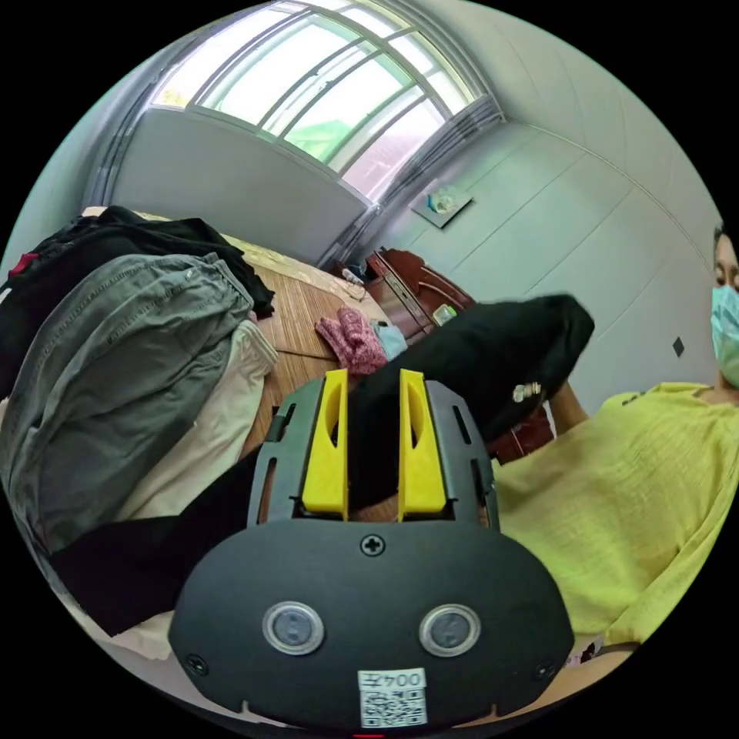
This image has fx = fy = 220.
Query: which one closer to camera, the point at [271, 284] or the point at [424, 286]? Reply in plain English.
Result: The point at [271, 284], it seems.
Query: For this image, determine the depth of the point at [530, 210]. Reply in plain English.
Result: 1.4 m, roughly.
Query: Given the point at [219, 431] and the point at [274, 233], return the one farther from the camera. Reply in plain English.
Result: It's the point at [274, 233].
